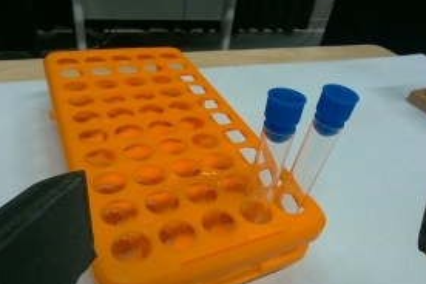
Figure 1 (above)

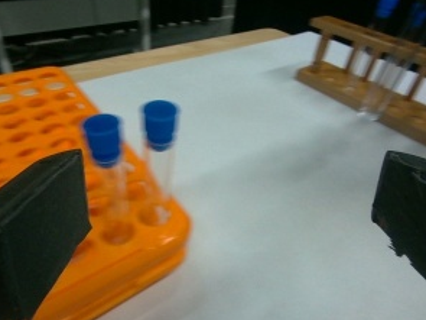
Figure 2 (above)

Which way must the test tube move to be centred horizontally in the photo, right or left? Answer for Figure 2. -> Right
